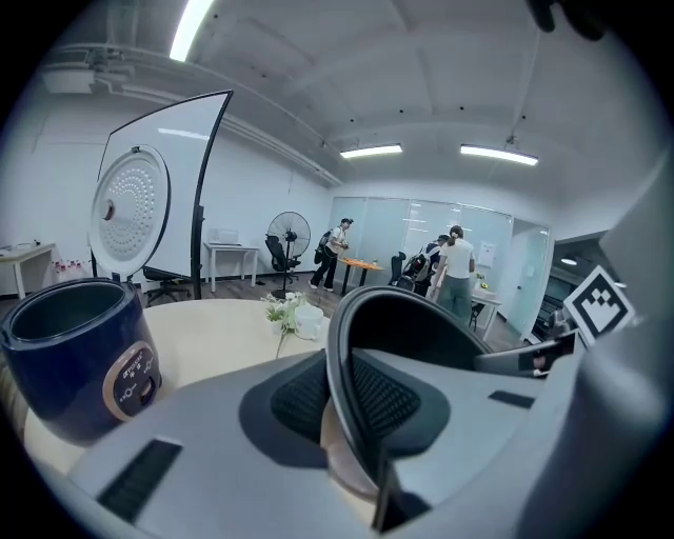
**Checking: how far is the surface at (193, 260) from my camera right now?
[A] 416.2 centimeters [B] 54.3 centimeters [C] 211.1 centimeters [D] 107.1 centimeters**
[B]

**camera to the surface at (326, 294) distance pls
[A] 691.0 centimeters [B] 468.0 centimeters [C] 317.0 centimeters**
[C]

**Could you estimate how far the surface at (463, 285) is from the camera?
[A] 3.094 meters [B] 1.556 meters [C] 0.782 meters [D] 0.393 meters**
[B]

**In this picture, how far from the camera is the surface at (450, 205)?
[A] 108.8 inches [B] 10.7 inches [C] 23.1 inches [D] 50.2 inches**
[A]

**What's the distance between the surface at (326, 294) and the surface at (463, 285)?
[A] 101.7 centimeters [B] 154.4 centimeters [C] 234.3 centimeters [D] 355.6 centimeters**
[C]

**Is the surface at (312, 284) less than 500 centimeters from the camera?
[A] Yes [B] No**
[A]

